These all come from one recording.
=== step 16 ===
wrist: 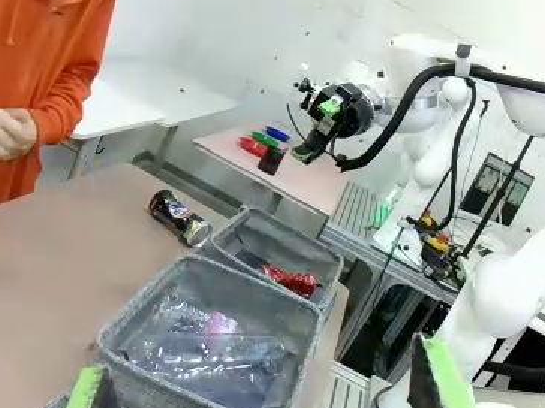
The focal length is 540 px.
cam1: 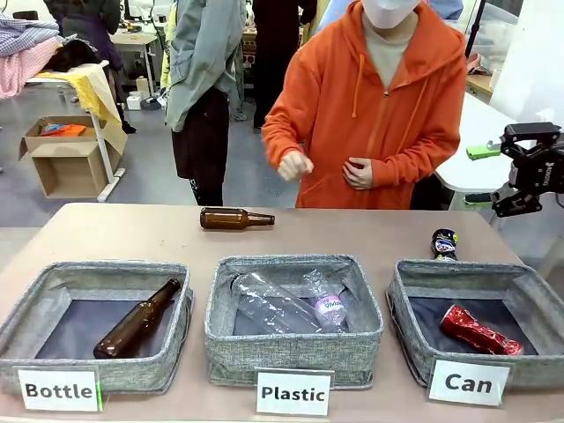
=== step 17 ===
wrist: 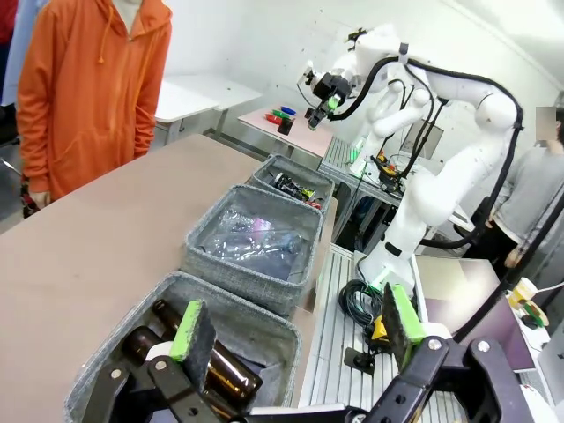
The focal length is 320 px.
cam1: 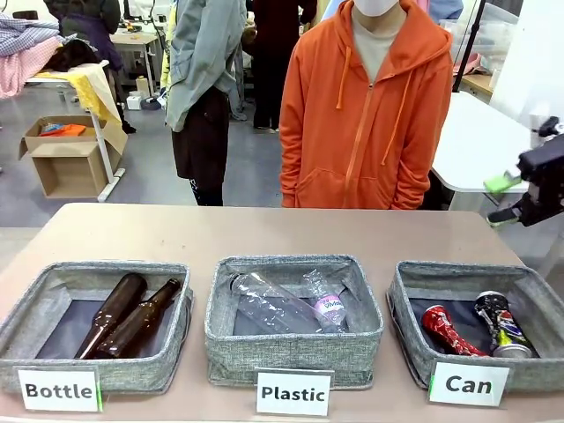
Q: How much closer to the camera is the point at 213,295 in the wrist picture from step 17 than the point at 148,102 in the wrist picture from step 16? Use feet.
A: 5.0
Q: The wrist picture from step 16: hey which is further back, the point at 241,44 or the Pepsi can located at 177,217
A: point at 241,44
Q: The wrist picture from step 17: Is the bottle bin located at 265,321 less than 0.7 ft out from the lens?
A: no
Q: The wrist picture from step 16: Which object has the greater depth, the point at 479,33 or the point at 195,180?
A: point at 195,180
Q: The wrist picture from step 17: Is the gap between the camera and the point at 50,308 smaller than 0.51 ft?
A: no
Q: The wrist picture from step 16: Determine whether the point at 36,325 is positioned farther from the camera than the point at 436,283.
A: no
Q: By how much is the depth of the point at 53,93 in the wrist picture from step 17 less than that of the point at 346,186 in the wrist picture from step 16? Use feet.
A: 6.6
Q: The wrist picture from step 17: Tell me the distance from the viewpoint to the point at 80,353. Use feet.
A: 1.1
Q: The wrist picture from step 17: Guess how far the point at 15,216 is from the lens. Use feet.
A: 4.7
